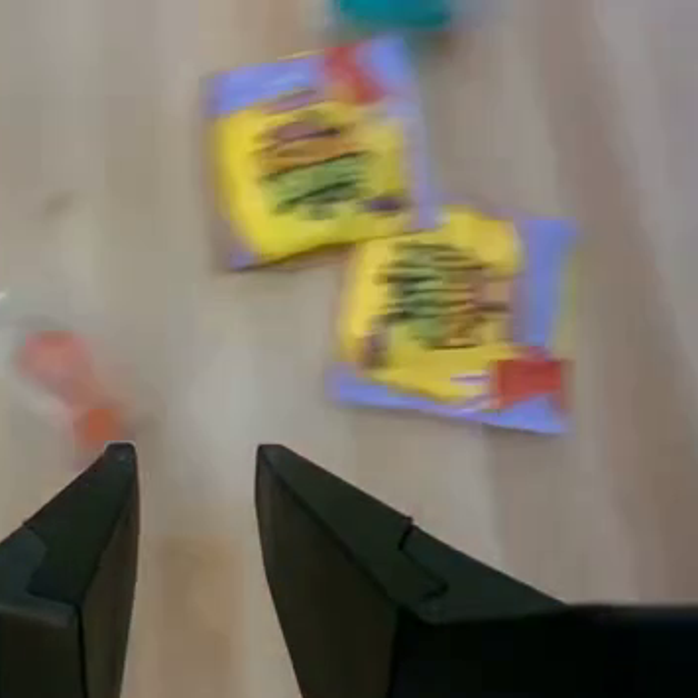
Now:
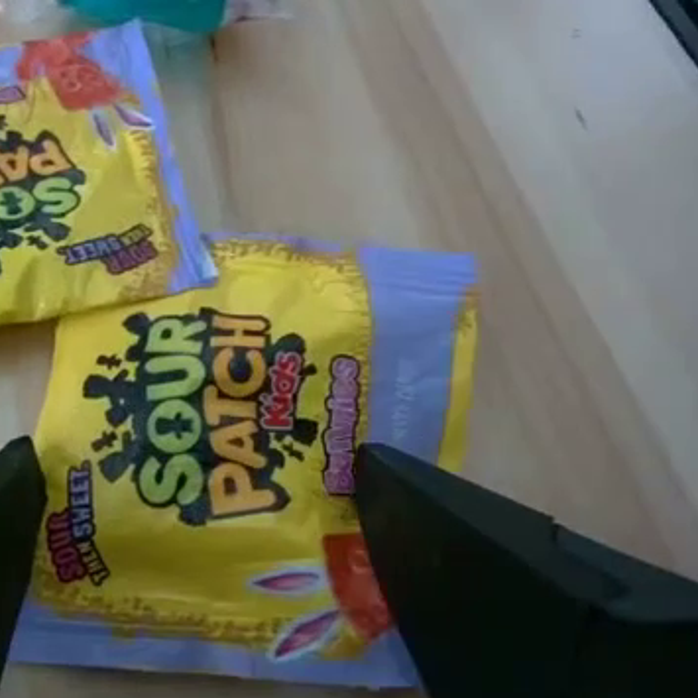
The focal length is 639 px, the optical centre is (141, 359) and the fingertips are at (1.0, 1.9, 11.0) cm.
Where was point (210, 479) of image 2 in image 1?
[442, 330]
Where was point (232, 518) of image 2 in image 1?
[451, 348]
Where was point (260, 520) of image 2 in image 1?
[464, 349]
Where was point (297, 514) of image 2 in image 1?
[484, 348]
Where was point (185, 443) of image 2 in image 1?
[428, 311]
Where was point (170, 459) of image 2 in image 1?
[420, 318]
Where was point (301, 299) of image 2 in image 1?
[490, 240]
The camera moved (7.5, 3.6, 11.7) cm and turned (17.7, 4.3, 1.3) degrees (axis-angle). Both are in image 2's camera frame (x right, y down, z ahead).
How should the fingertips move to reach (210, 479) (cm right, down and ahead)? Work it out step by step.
Match in image 1: (442, 330)
Lens distortion: small
With the camera's turn undone = (442, 330) rotated by (-17.7, -4.3, -1.3) degrees = (395, 523)
Shift in x = 395 - 210 = 185 px
Pixels from centre = 395 - 141 = 254 px
Depth = (focal length × move right - pixels from centre × move ahead) / shift = (639 × 7.5 - 254 × 11.7) / 185 = (4792.5 - 2971.8) / 185 = 1820.7 / 185 = 9.8 cm
Right of the camera = (x - centre x) × depth / focal length = (210 - 141) × 9.8 / 639 = 1.1 cm
Down from the camera = (y - centre y) × depth / focal length = (479 - 359) × 9.8 / 639 = 1.8 cm
Offset = (right, down, depth) - fingertips = (1.1, 1.8, 9.8) - (1.0, 1.9, 11.0) = (0.1, -0.1, -1.2) cm
Between the fingers? yes
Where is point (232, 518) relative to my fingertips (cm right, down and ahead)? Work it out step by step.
Match in image 1: (451, 348)
Lens distortion: small
With the camera's turn undone = (451, 348) rotated by (-17.7, -4.3, -1.3) degrees = (407, 541)
Shift in x = 407 - 232 = 175 px
Pixels from centre = 407 - 141 = 266 px
Depth = (focal length × move right - pixels from centre × move ahead) / shift = (639 × 7.5 - 266 × 11.7) / 175 = (4792.5 - 3112.2) / 175 = 1680.3 / 175 = 9.6 cm
Right of the camera = (x - centre x) × depth / focal length = (232 - 141) × 9.6 / 639 = 1.4 cm
Down from the camera = (y - centre y) × depth / focal length = (518 - 359) × 9.6 / 639 = 2.4 cm
Offset = (right, down, depth) - fingertips = (1.4, 2.4, 9.6) - (1.0, 1.9, 11.0) = (0.4, 0.5, -1.4) cm
Between the fingers? yes
